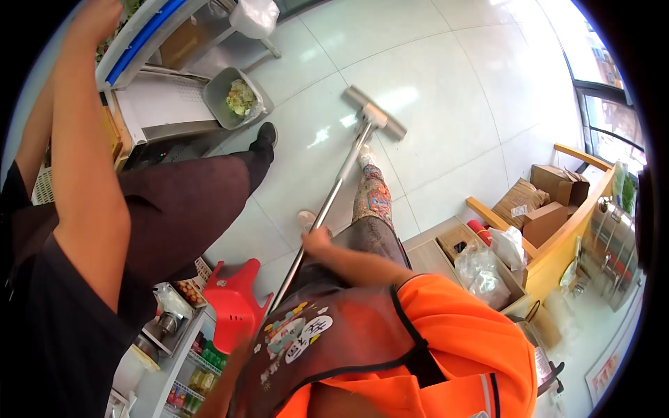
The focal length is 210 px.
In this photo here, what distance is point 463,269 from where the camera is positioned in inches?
31.90

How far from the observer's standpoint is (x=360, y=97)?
0.920m

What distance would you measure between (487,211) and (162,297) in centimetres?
208.8

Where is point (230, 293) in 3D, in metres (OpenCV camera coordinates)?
(-0.592, 0.466, 1.189)

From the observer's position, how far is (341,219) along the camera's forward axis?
113.2 cm

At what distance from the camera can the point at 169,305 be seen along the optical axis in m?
1.064

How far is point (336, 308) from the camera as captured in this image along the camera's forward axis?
10.24 inches

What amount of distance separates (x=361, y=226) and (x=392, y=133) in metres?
0.611

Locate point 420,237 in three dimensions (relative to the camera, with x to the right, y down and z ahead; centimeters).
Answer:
(59.5, 11.7, 124.3)

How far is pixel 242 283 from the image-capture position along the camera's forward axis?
1.217 m

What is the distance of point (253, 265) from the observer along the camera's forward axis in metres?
1.354

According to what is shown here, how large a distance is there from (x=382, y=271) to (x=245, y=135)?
1014mm

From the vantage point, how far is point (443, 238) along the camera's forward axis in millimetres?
1087

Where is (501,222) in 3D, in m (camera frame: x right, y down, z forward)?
(0.888, 0.020, 0.808)

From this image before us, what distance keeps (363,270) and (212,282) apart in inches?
47.08

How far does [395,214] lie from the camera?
3.961 ft
